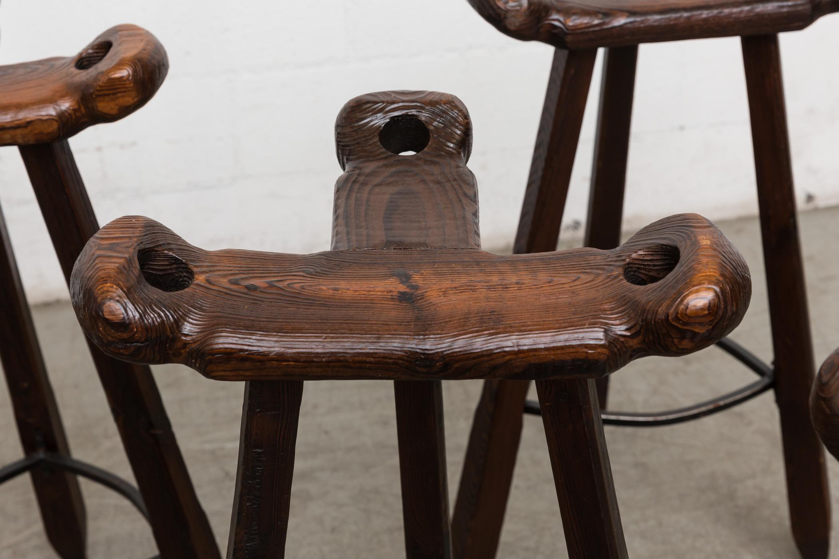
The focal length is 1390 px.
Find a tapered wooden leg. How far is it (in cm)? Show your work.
Pixel: (610, 161)
Opposite edges: (600, 405), (617, 48)
Span in the image = √((617 - 600)² + (405 - 48)²) = 357 px
Physical span ≈ 38.8 cm
Depth = focal length · physical span / span in the image = 1390 · 38.8 / 357 = 151.1 cm
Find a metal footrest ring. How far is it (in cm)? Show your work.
Pixel: (699, 407)
Opposite edges: (524, 411), (773, 375)
Span in the image = √((773 - 524)² + (411 - 375)²) = 252 px
Physical span ≈ 26.5 cm
Depth = focal length · physical span / span in the image = 1390 · 26.5 / 252 = 146.2 cm
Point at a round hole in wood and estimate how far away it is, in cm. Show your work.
Pixel: (164, 270)
Opposite edges: (137, 255), (191, 284)
Span in the image = √((191 - 137)² + (284 - 255)²) = 61 px
Physical span ≈ 3.7 cm
Depth = focal length · physical span / span in the image = 1390 · 3.7 / 61 = 84.3 cm
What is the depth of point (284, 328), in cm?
78.1
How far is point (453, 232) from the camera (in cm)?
91.6
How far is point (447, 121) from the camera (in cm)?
97.9
